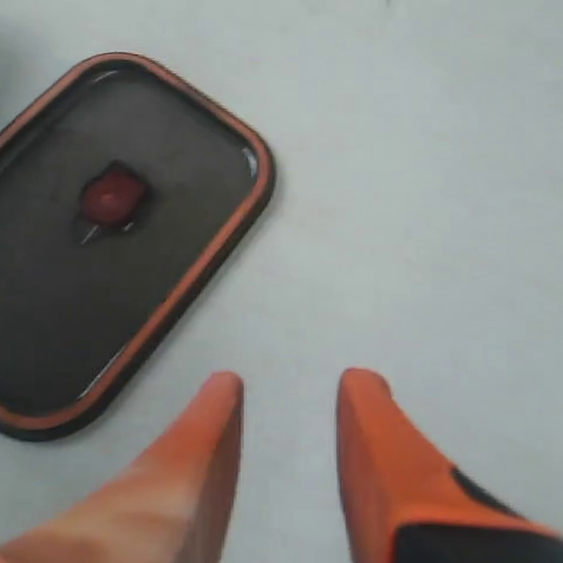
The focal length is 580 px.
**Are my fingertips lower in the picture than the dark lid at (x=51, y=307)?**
yes

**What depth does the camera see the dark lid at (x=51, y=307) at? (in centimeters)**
32.7

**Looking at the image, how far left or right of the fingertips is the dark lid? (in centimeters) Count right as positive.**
-13.4

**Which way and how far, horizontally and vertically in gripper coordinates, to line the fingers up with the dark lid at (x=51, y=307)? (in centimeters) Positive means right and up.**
-13.4, -6.8

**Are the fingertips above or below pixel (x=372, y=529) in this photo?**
above

